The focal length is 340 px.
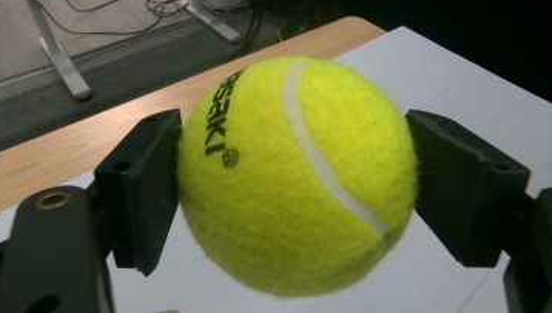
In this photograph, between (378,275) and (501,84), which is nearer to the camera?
(378,275)

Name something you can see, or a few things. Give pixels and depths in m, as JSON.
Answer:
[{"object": "ball", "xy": [298, 175], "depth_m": 0.063}]

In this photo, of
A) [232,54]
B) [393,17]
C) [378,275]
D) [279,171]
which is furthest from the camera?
[232,54]

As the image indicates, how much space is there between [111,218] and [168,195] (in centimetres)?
1.7

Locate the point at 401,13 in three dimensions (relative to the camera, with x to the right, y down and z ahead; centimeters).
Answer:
(50.4, -57.6, 135.4)

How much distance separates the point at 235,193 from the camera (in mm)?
66

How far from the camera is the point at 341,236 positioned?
0.067 metres

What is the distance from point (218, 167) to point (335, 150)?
0.077ft

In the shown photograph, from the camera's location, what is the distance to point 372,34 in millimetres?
595

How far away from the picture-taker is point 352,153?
0.215ft

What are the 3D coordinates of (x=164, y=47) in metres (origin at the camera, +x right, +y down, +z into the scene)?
(-0.595, -0.583, 1.778)

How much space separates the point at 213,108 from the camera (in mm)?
75

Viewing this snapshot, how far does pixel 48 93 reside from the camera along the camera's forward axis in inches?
56.98

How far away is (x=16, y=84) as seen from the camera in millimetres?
1469

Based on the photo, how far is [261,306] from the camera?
0.810ft

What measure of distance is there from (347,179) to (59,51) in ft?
6.310

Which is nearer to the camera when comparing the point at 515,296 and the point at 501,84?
the point at 515,296

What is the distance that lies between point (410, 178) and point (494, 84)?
1.664 feet
